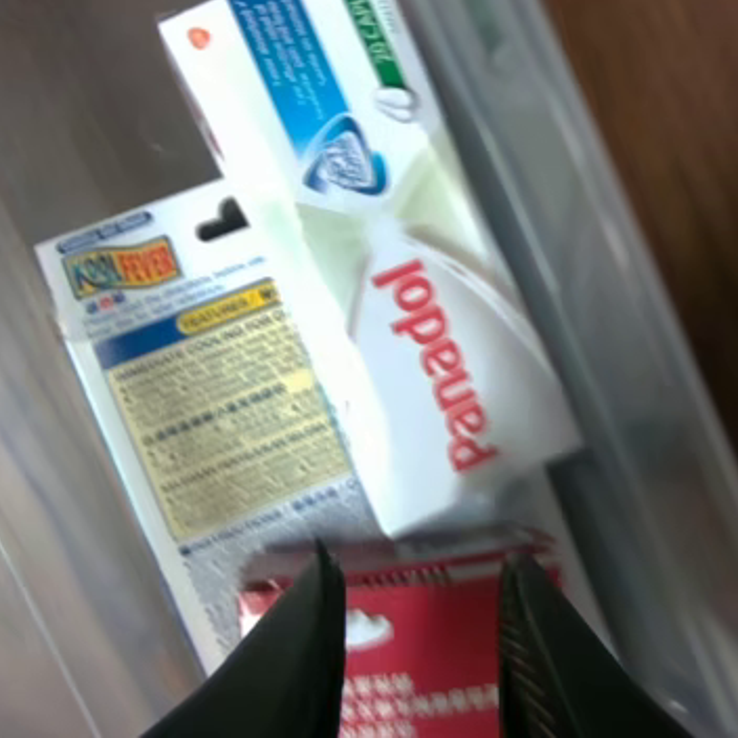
claw tip to the red box near (409, 655) distance: 5.1cm.
the Panadol box near (409, 340) lateral displacement from the gripper axis: Left 0.3cm.
the Panadol box near (409, 340) forward separation from the fingertips along the gripper's axis: 6.3cm.
Up/down to aim the fingers at the Panadol box near (409, 340) (camera frame): Up.
